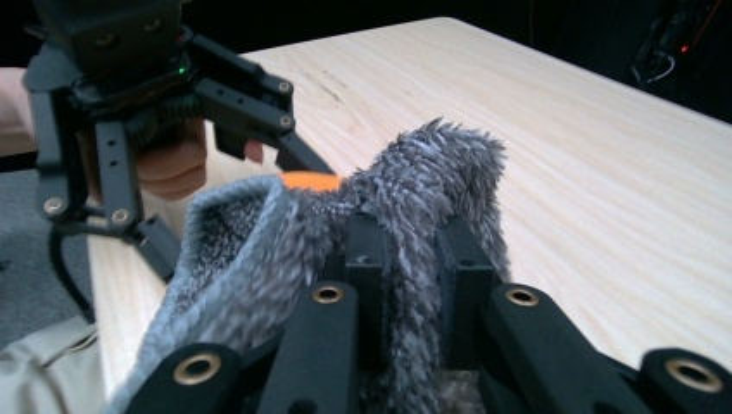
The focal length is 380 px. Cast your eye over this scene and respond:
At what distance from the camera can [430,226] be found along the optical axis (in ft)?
0.292

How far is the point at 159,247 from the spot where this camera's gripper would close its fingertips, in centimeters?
9.3

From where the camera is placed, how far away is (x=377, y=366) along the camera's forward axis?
7.6 centimetres

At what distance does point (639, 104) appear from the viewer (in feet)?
1.448

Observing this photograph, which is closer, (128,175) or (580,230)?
(128,175)

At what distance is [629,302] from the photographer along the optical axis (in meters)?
0.238

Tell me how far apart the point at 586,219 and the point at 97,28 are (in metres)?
0.321

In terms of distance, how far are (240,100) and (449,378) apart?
0.516ft

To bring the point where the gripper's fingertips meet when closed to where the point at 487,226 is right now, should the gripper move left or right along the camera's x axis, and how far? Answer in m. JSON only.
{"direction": "right", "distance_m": 0.025}

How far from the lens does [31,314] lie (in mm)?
987

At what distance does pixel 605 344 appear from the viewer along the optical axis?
217mm

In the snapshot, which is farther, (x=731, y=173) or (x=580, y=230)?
(x=731, y=173)

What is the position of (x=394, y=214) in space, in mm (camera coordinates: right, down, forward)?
(7, 2, 89)

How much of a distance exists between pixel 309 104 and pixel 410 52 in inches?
8.25

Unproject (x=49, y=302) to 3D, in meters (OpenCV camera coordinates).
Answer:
(-0.861, 0.261, 1.013)

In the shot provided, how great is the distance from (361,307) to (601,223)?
0.286m

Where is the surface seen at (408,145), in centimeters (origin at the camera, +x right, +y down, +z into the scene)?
(1.2, -1.7, 10.7)

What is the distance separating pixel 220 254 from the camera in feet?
0.355

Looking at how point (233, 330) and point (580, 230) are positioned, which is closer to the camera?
point (233, 330)

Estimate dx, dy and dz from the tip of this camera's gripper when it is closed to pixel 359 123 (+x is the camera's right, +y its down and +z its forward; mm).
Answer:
(-15, -96, 289)

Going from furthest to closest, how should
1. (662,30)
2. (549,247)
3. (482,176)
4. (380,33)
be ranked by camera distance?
(662,30)
(380,33)
(549,247)
(482,176)

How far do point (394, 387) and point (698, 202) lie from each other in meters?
0.361

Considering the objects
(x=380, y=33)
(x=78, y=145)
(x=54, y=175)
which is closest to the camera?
(x=54, y=175)

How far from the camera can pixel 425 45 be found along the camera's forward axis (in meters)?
0.580

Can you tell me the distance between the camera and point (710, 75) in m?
1.447

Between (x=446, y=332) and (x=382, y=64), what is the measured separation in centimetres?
49.6

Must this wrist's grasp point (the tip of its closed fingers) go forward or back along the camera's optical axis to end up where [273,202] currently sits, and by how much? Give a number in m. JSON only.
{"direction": "back", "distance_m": 0.018}
